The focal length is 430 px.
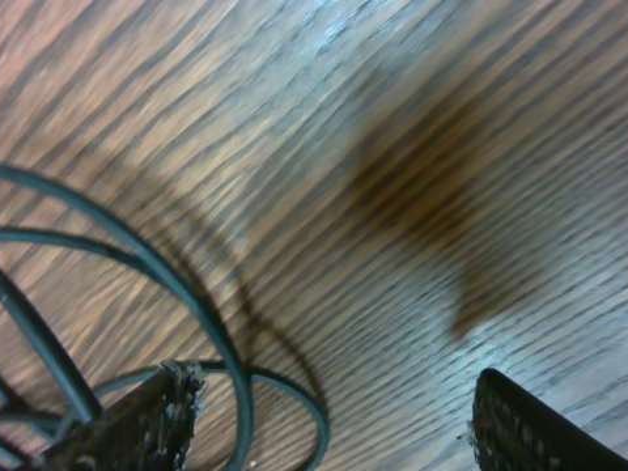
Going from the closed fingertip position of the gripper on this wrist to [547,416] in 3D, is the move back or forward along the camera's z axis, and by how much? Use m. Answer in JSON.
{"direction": "back", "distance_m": 0.027}

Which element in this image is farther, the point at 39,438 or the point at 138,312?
the point at 39,438

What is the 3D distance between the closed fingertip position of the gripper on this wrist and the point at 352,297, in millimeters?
26

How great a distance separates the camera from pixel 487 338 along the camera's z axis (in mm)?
108

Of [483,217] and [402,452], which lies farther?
[402,452]

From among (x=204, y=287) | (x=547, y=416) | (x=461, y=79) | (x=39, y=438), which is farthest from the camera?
(x=39, y=438)

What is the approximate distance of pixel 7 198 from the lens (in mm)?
129

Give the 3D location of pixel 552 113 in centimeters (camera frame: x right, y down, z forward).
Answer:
(5.2, -2.6, 8.8)

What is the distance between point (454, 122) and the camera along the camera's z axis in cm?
9.3

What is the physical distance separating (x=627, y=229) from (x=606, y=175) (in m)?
0.01

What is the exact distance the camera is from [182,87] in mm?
105

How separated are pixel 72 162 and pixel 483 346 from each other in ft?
0.40

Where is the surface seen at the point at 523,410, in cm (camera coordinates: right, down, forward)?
(3.6, 3.0, 7.1)

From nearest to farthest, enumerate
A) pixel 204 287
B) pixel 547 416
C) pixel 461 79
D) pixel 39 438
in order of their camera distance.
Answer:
pixel 547 416, pixel 461 79, pixel 204 287, pixel 39 438

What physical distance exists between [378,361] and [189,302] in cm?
5.6

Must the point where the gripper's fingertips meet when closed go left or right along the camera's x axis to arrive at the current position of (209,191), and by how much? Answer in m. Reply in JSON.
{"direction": "left", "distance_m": 0.033}

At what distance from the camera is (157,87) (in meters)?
0.11

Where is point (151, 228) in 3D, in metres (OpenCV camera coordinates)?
(-0.045, -0.002, 0.121)

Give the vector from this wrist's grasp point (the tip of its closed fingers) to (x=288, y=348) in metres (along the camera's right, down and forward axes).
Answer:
(-0.013, -0.002, 0.029)

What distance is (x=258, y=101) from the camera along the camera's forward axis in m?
0.10

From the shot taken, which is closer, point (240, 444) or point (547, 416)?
point (547, 416)

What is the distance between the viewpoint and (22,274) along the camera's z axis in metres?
0.14

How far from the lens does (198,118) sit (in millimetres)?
107

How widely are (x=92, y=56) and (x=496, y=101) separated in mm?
97

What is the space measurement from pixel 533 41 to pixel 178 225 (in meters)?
0.10

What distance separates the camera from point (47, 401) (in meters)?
0.15

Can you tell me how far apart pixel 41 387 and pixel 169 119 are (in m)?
0.11
